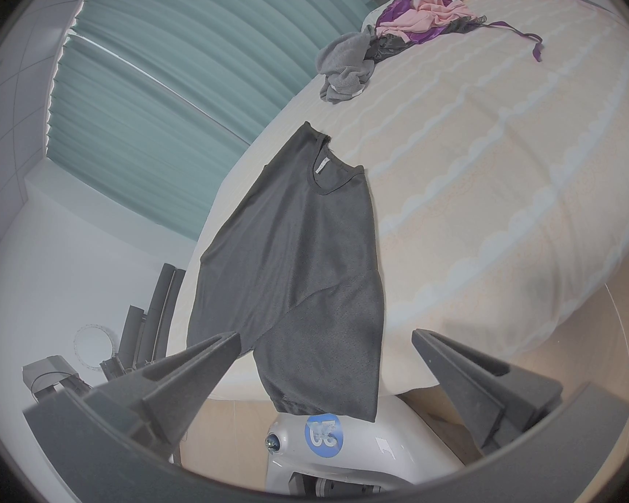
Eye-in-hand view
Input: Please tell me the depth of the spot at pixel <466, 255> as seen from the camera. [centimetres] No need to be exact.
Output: 11cm.
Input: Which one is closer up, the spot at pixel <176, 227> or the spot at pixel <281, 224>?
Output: The spot at pixel <281, 224>.
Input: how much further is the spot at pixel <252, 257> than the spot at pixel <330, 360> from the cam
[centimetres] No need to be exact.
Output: 19cm.
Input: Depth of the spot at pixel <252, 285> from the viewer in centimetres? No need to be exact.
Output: 30cm.
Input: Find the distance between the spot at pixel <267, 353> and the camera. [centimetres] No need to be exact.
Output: 20cm.
